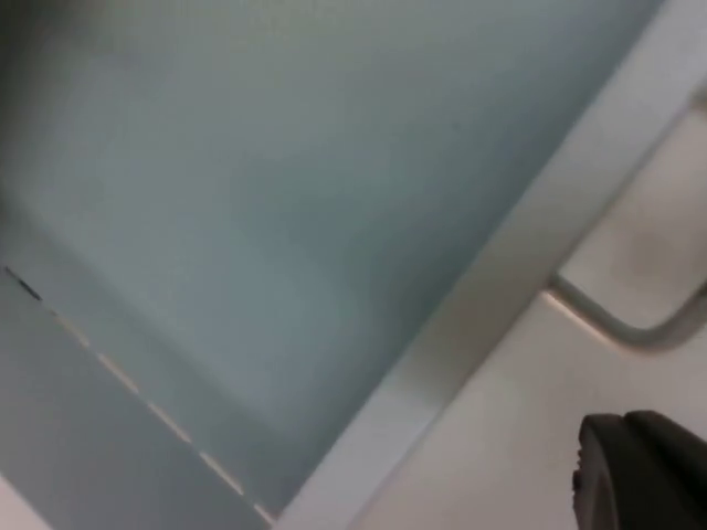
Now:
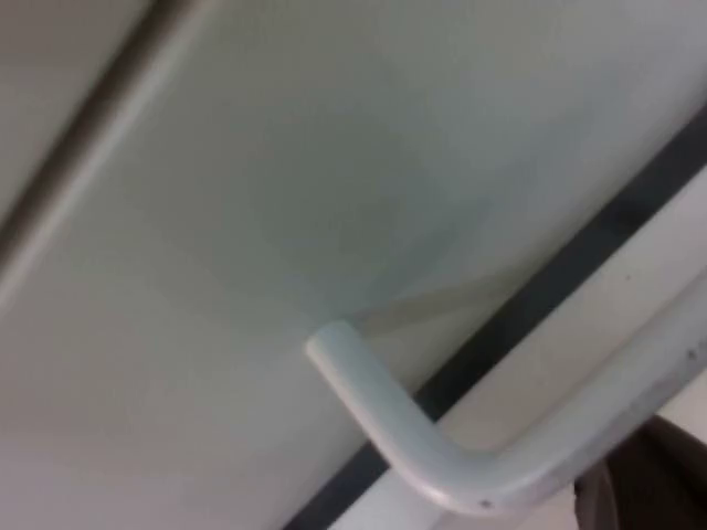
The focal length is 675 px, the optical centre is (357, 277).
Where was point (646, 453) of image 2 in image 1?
on the gripper
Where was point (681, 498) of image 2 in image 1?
on the gripper
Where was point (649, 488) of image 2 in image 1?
on the gripper
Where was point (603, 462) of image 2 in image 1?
on the gripper
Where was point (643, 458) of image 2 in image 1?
on the gripper
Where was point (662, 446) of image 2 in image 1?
on the gripper
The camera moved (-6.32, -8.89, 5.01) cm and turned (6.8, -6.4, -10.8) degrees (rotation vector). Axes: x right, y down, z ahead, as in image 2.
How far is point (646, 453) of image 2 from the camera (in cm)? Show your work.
In image 1: it moves with the camera, so can't triangulate
Depth by eye ≈ 10.1 cm
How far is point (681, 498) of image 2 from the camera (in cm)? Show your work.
In image 1: it moves with the camera, so can't triangulate
Depth by eye ≈ 8.9 cm
